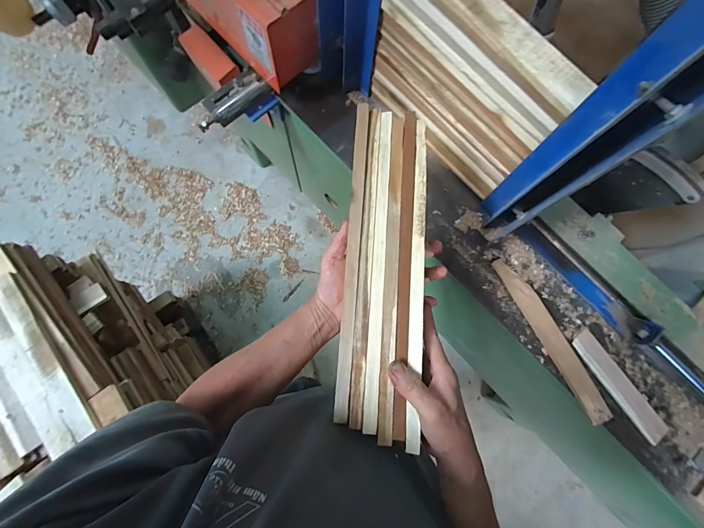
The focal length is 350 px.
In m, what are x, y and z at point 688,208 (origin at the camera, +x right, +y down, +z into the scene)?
(0.987, -0.162, 1.018)

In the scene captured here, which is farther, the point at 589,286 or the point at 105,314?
the point at 105,314

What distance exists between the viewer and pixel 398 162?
46.9cm

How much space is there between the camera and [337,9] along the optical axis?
569mm

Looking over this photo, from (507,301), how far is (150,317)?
1.100 meters

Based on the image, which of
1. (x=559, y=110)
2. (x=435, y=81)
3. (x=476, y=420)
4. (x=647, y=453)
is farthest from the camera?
(x=476, y=420)

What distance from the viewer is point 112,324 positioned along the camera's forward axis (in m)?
0.890

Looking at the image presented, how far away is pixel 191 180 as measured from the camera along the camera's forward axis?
1.571 metres

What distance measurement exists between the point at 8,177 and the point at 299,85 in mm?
1676

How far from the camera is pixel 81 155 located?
5.268 ft

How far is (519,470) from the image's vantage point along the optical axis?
4.504 feet

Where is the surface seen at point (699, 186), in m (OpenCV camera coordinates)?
(0.562, -0.125, 0.561)

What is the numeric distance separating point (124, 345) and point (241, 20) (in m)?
0.817

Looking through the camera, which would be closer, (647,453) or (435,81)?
(435,81)

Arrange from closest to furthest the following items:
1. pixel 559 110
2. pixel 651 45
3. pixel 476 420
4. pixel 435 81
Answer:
pixel 651 45
pixel 559 110
pixel 435 81
pixel 476 420

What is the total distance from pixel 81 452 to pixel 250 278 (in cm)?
126.7

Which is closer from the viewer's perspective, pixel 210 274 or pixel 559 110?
pixel 559 110

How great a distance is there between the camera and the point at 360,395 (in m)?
0.392

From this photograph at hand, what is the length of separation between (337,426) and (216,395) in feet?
0.483

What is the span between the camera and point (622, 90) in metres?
0.357

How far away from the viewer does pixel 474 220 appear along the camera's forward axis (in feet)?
2.338

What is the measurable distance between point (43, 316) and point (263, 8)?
77.4 cm

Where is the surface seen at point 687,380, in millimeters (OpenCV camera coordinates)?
(637, 220, 658)
